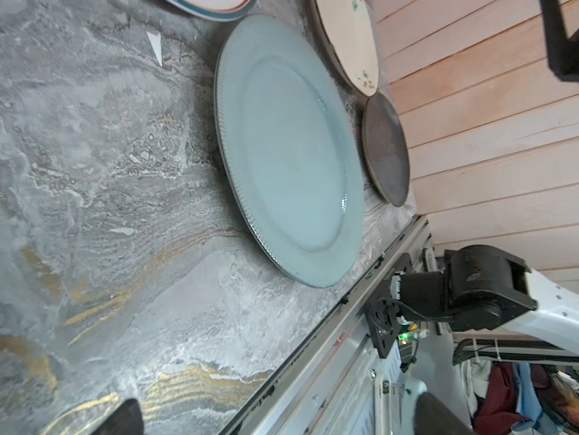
Tell me whether the jaws would still fall short of the blue-grey plate seen at 288,148 once pushed 18 cm along their axis. Reply YES or NO.
YES
Find the gripper displacement, left-right and up-down in the camera view, that aligns it with the blue-grey plate seen at 288,148. (in cm)
The offset is 1.4 cm to the right and 2.6 cm up.
